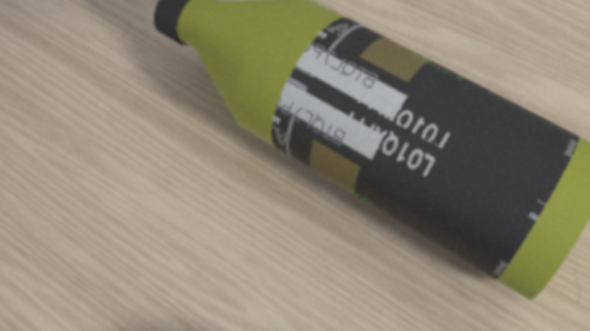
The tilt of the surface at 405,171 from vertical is 38 deg.
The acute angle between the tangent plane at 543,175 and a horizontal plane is 10 deg.
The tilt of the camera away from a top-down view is 28 deg.
